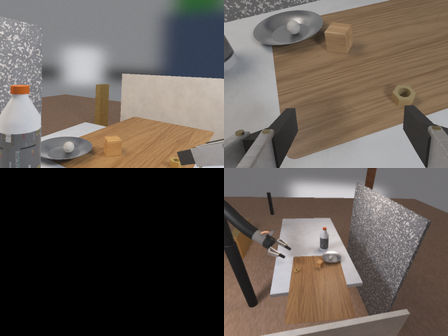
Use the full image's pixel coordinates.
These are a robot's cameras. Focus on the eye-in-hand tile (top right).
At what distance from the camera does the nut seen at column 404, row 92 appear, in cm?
Somewhere near 25.3 cm.
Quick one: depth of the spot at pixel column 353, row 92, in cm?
I'd estimate 27.0 cm.
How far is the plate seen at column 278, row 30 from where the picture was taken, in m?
About 0.412 m from the camera.
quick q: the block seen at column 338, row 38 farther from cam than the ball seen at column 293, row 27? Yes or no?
No
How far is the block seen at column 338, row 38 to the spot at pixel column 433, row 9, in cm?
It's about 25.7 cm.
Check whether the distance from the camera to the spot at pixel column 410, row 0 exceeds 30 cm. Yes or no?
Yes
